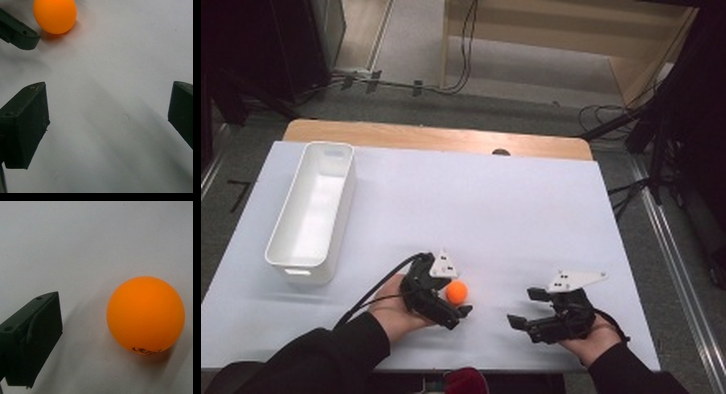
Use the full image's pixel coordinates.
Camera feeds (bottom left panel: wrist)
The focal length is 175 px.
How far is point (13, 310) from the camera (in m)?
0.108
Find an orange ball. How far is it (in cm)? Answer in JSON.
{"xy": [146, 313], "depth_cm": 7.5}
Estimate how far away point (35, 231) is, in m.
0.136
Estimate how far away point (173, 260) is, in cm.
13.4
